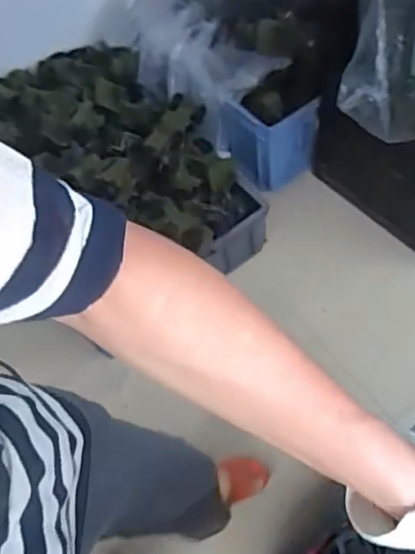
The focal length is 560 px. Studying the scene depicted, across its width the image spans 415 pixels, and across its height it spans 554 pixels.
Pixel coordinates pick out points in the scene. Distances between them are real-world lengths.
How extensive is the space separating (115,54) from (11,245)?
54.75 inches

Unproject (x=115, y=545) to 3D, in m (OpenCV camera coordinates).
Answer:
(-0.187, 0.564, 1.190)

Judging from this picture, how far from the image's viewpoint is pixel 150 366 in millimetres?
299

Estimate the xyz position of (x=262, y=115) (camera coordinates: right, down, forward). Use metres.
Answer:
(0.137, -0.380, 1.337)

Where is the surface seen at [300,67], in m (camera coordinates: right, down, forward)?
(0.228, -0.499, 1.343)

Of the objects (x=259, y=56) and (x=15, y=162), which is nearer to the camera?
(x=15, y=162)

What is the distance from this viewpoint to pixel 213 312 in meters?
0.289

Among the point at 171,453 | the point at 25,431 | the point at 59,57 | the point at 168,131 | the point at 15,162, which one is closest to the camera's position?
the point at 15,162

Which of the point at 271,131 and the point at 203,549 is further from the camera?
the point at 271,131

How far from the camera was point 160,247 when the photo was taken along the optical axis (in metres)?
0.301

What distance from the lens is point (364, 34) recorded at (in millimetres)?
1044

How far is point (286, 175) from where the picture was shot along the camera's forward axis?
1519 mm

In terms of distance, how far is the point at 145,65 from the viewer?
152.8 cm

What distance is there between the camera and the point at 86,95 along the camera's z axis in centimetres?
142.3

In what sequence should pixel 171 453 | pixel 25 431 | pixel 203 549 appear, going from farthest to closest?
pixel 203 549, pixel 171 453, pixel 25 431

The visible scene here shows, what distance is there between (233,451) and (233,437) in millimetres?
31

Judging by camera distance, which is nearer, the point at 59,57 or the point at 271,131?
the point at 271,131

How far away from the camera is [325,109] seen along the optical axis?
1351 millimetres

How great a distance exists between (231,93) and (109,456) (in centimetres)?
101.1

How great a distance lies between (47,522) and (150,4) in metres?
1.384

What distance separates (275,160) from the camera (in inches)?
57.40

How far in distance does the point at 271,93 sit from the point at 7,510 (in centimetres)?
114.0

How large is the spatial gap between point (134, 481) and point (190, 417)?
61.1cm
